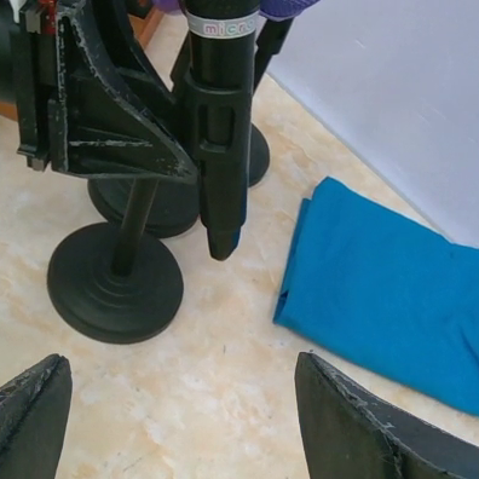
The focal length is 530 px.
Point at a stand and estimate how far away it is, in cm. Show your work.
Position in the image: (113, 269)
Edges: (47, 283), (170, 252)
Size in the image = sqrt((170 - 47)^2 + (283 - 252)^2) = 127 px
Actual size: about 10.7 cm
Depth = focal length * actual size / size in the image = 530 * 10.7 / 127 = 44.7 cm
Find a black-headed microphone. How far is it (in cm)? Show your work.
Position in the image: (228, 139)
Edges: (184, 129), (249, 129)
Size in the image = 249 - 184 = 65 px
Actual size: about 3.7 cm
Depth = focal length * actual size / size in the image = 530 * 3.7 / 65 = 30.2 cm
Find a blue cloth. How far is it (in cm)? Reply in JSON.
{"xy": [394, 299], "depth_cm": 51.0}
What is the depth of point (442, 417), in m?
0.479
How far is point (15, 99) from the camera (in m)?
0.273
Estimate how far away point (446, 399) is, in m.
0.478
